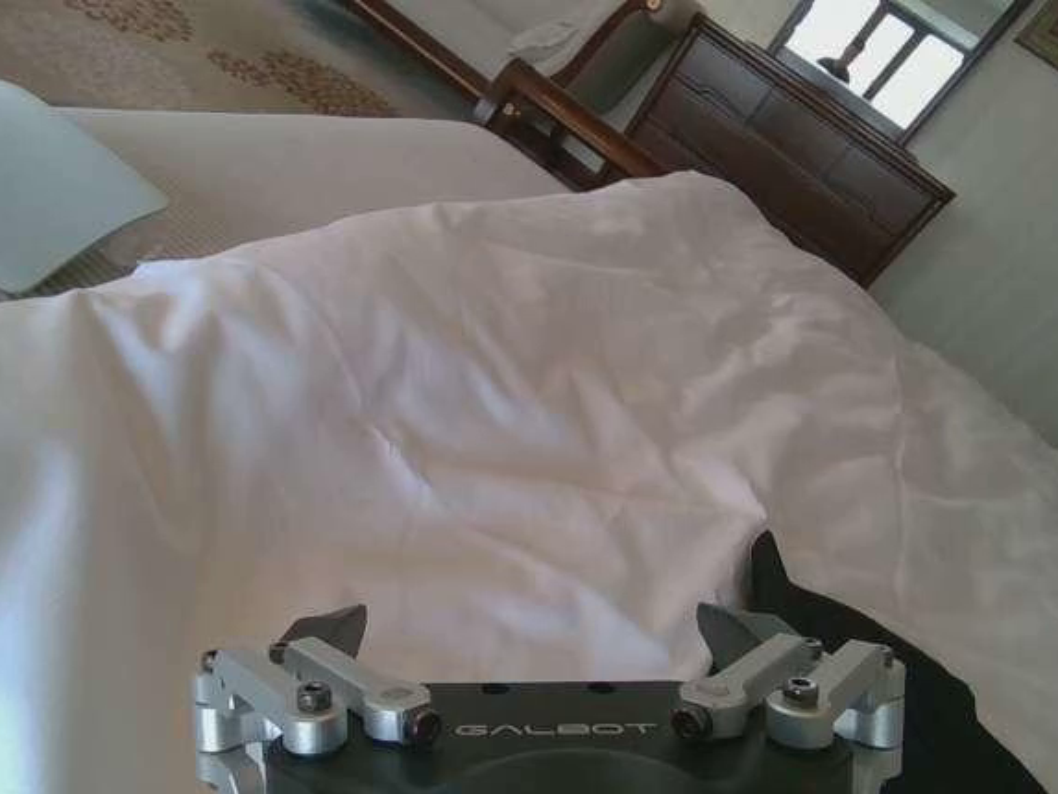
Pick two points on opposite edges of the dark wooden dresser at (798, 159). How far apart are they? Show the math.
Physical size ≈ 108.7 cm
Opposite edges: (663, 76), (917, 233)
Size in the image = √((917 - 663)² + (233 - 76)²) = 299 px
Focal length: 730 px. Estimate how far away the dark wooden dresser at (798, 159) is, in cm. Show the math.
Depth = focal length × physical size / size in the image = 730 × 108.7 / 299 = 265.4 cm
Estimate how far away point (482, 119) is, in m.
1.606
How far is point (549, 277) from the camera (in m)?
0.572
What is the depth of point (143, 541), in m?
0.232
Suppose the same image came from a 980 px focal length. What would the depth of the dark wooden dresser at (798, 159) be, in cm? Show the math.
Depth = focal length × physical size / size in the image = 980 × 108.7 / 299 = 356.3 cm
